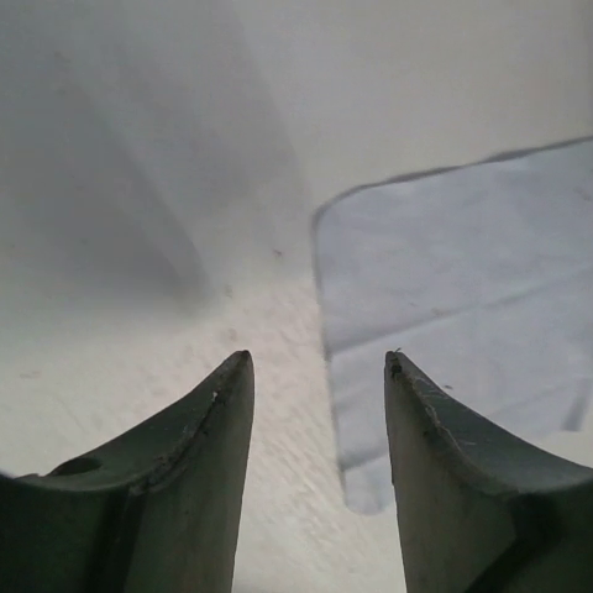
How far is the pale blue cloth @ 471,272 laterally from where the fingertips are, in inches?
right: 2.2 inches
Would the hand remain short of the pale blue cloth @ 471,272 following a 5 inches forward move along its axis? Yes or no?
no
